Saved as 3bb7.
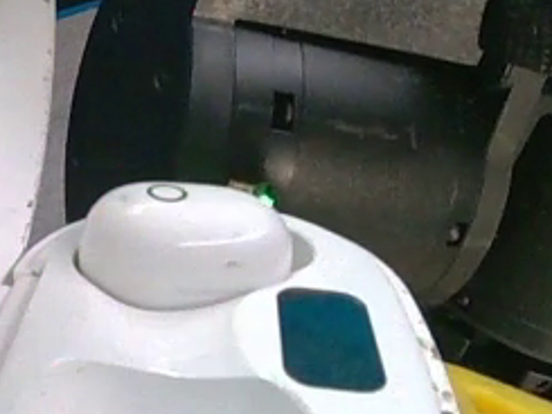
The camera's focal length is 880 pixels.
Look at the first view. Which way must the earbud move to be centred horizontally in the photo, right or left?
right
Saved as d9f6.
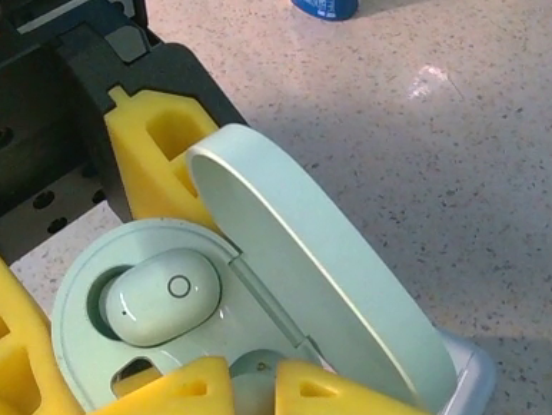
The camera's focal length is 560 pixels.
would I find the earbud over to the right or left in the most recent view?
left
